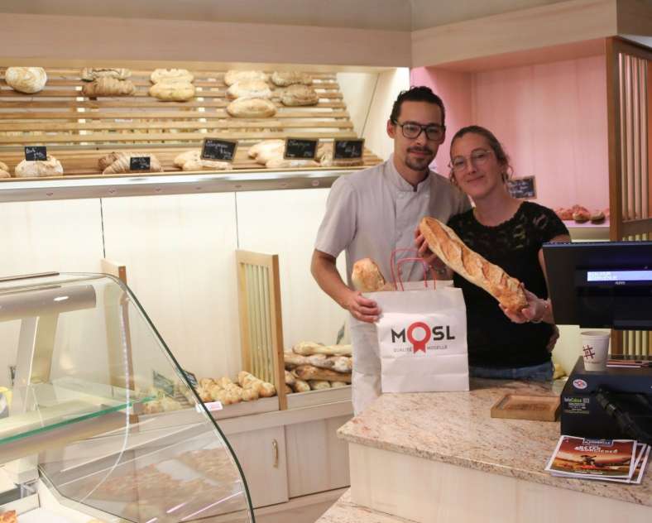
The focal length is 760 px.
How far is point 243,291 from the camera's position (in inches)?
151

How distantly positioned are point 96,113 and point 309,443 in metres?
1.85

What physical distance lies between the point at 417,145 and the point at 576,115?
5.63 ft

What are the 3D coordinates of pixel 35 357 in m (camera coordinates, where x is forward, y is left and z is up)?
(1.63, 0.62, -0.21)

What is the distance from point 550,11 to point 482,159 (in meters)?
1.22

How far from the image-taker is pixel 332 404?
11.9 ft

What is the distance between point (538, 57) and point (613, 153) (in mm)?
717

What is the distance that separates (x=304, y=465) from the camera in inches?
142

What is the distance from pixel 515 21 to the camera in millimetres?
3455

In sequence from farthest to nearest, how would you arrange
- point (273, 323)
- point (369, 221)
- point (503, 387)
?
point (273, 323) → point (369, 221) → point (503, 387)

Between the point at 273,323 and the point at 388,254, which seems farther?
the point at 273,323

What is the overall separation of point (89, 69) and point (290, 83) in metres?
1.00

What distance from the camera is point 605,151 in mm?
4020

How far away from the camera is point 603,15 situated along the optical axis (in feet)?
10.6

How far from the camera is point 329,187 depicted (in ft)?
12.1

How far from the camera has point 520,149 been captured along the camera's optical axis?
429cm

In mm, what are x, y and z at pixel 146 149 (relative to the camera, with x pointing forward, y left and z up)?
(3641, 857, 536)

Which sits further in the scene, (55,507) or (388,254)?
(388,254)

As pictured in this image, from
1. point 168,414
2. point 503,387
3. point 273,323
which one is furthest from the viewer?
point 273,323

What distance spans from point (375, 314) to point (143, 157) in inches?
64.3

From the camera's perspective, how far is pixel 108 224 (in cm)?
365

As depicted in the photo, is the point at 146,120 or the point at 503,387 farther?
the point at 146,120

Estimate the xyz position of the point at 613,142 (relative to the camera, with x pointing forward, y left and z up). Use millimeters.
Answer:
(3299, -1246, 514)
